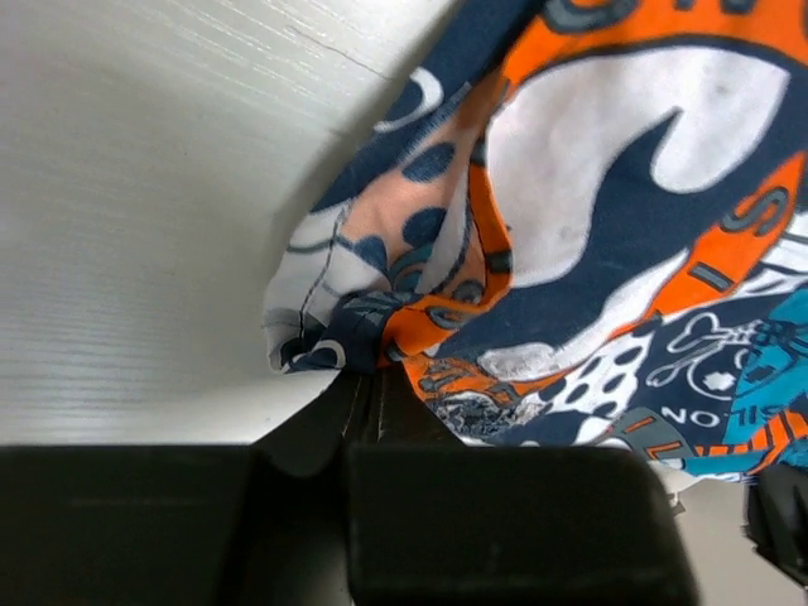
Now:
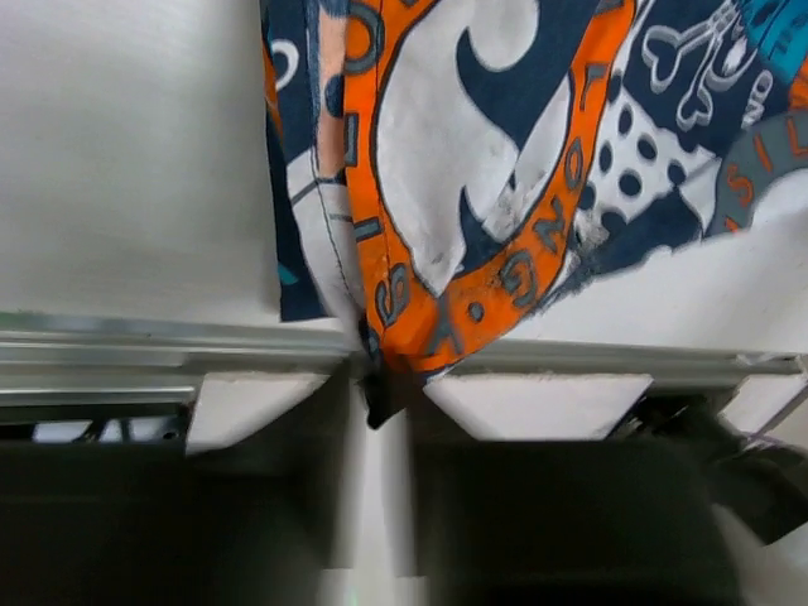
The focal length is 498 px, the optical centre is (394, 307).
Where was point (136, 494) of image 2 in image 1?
on the gripper
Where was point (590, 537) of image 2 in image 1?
on the gripper
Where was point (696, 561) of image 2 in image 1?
on the gripper
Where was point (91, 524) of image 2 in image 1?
on the gripper
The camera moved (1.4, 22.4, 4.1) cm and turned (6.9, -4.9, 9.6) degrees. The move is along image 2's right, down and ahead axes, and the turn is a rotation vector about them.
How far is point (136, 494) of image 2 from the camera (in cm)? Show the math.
In image 1: it moves with the camera, so can't triangulate
Depth by eye: about 5.1 cm
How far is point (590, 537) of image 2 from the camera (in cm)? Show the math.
In image 1: it moves with the camera, so can't triangulate
Depth by eye: about 4.6 cm
